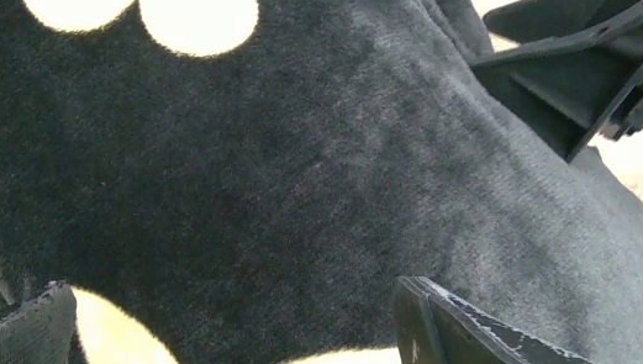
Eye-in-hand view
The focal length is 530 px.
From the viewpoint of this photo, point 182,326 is 7.6 inches away.
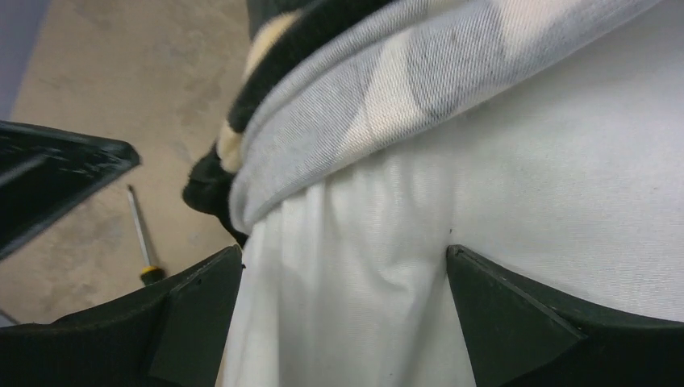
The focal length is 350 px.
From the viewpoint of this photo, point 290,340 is 5.8 inches away.
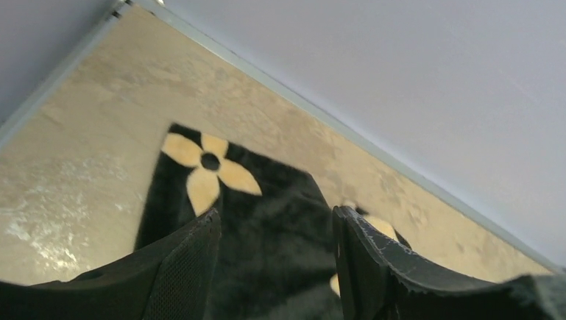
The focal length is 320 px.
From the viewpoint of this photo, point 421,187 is 23.7 inches away.
